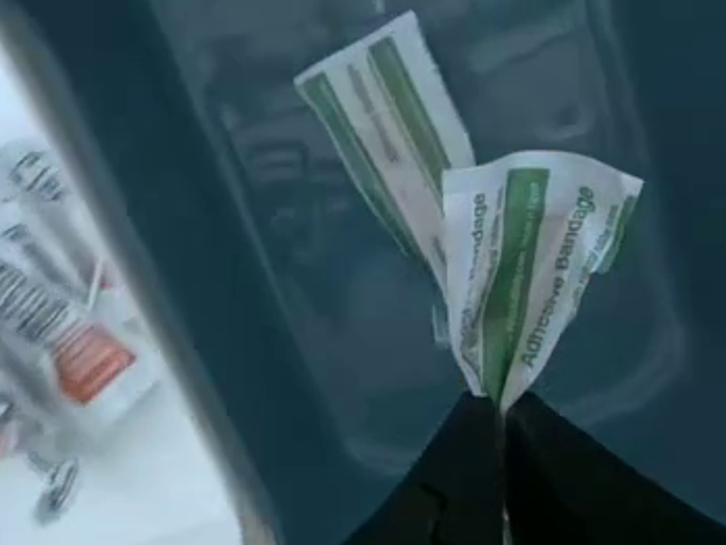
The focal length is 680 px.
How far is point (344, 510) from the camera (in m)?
0.196
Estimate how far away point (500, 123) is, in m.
0.180
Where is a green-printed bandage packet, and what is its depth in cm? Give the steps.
Location: (373, 92)
Opposite edges: (358, 188), (463, 128)
Apparent size = sqrt((463 - 358)^2 + (188 - 128)^2) = 121 px
Physical size ≈ 3.2 cm
Distance from the camera = focal length * physical size / apparent size = 680 * 3.2 / 121 = 18.0 cm
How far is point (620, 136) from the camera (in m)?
0.184
